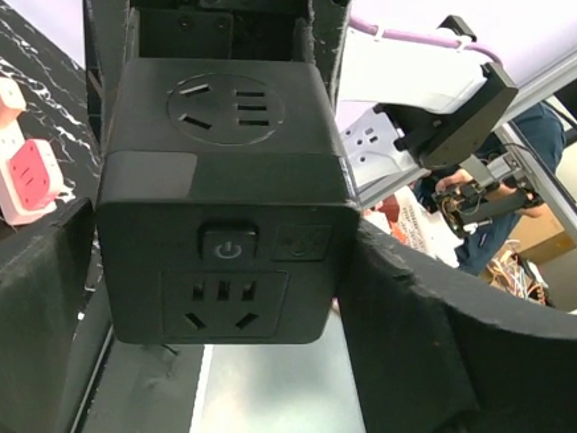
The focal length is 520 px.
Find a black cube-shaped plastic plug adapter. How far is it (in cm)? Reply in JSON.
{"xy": [228, 213], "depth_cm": 11.0}
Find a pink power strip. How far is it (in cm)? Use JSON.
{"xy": [21, 167], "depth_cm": 54.2}
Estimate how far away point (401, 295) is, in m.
0.092
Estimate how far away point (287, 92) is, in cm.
13.7
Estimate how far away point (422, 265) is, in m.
0.096
